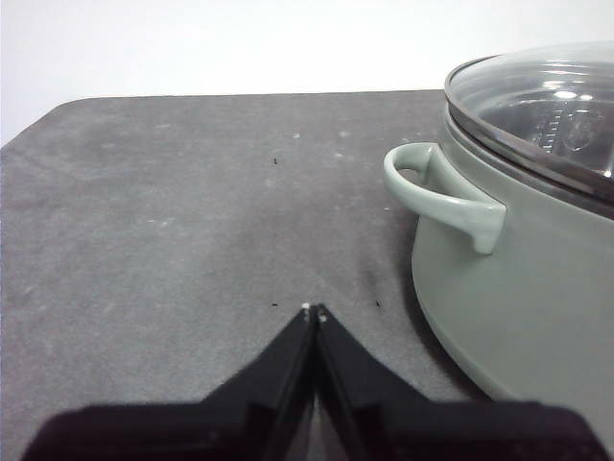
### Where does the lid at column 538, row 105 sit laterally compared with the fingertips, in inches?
6.0 inches to the right

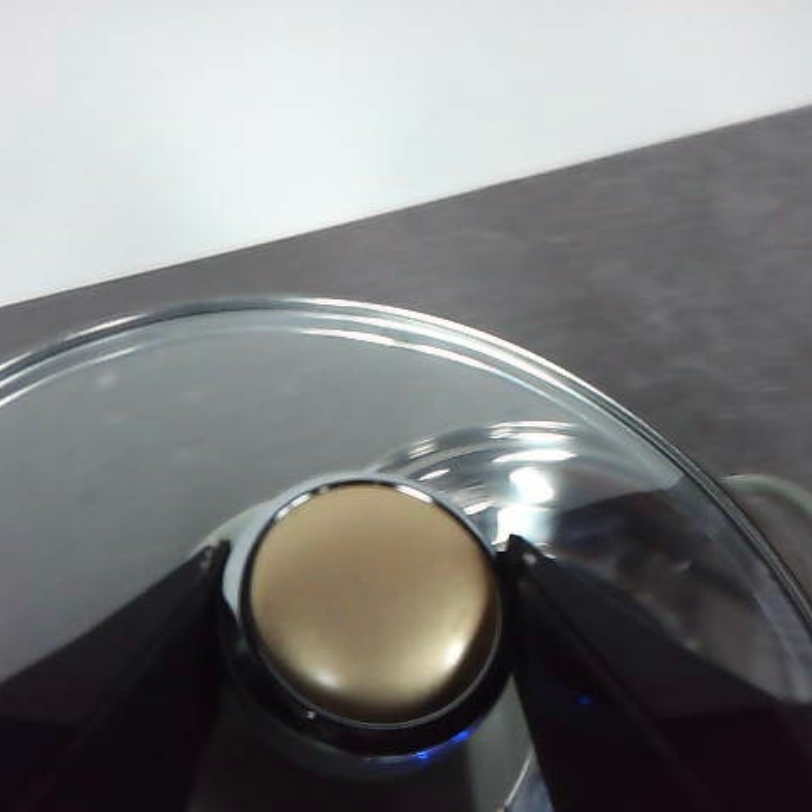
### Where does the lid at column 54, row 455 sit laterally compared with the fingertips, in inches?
3.7 inches to the left

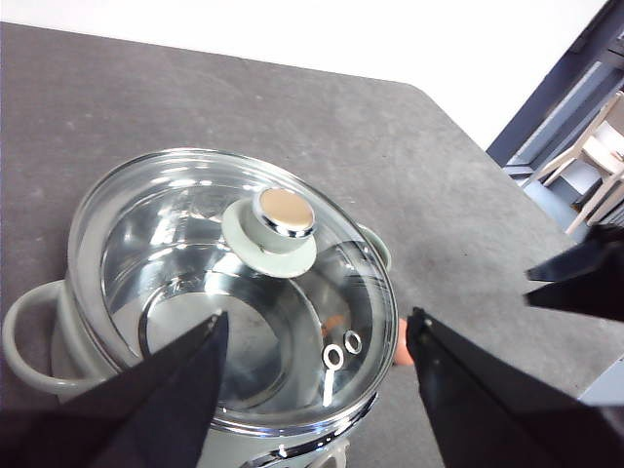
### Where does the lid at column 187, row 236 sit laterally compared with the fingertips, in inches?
4.6 inches to the left

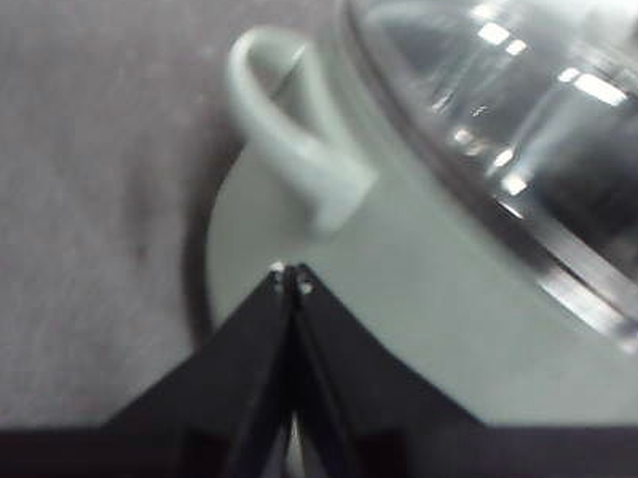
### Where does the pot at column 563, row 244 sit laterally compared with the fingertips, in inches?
2.7 inches to the right

